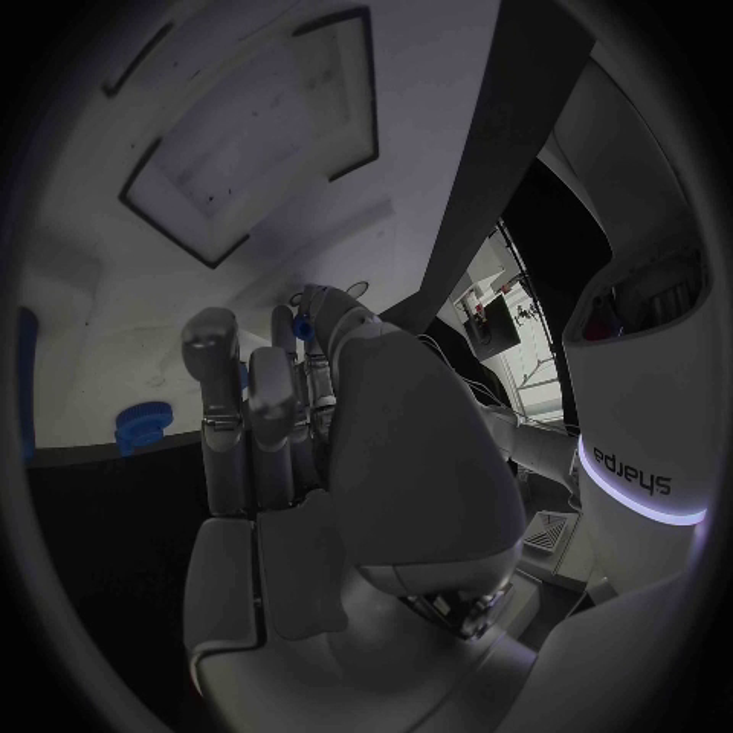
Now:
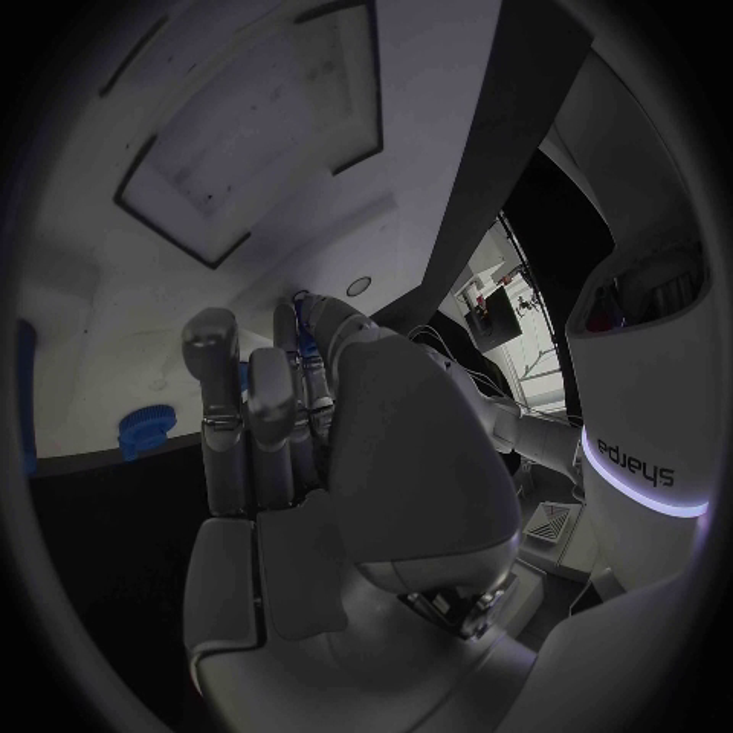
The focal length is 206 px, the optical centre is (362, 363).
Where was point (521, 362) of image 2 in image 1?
[519, 371]
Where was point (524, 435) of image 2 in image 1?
[521, 445]
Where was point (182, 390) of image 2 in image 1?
[179, 387]
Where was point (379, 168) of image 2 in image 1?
[376, 175]
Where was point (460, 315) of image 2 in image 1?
[459, 322]
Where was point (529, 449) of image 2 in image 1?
[525, 458]
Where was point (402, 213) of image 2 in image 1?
[399, 219]
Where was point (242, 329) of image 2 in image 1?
[241, 329]
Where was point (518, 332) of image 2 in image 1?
[516, 340]
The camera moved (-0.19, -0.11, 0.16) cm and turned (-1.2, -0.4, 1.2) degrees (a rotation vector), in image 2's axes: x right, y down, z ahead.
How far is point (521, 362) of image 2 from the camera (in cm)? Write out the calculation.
Same point in image 1: (519, 371)
Lens distortion: too large to triangulate
Depth ≈ 321.0 cm
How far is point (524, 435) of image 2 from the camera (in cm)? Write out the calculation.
Same point in image 1: (521, 445)
Lens distortion: too large to triangulate
Depth ≈ 40.4 cm
